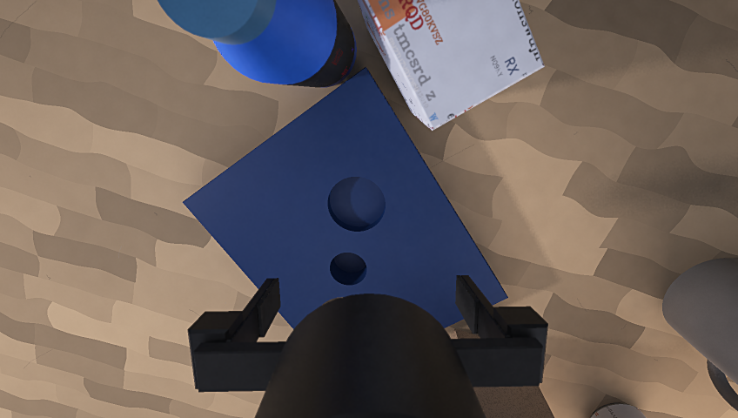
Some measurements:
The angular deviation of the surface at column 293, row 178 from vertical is 90°.
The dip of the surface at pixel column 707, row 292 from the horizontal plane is 88°.
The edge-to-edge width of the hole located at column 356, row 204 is 1.7 inches.
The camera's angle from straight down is 20°.
